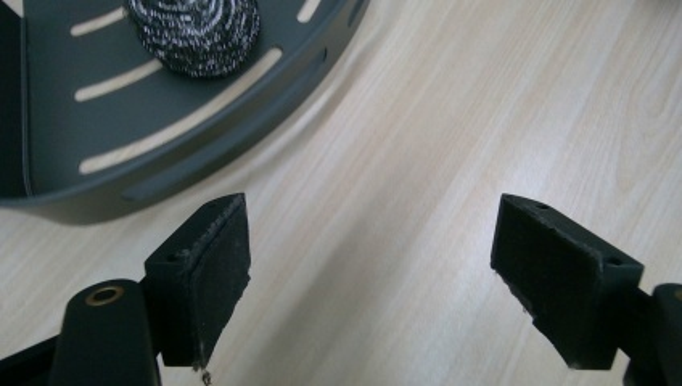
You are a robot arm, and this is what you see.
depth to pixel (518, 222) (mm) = 89
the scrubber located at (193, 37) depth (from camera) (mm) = 153
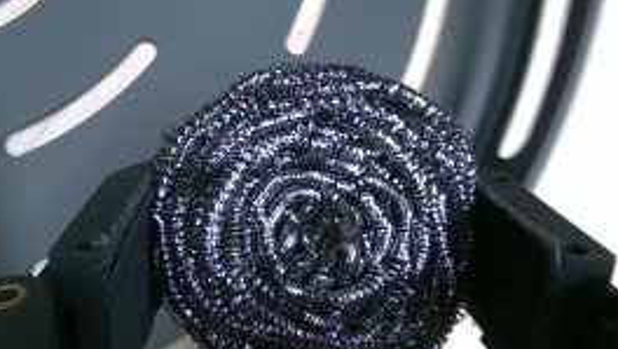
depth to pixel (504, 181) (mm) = 98
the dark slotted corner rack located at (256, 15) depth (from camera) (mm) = 167
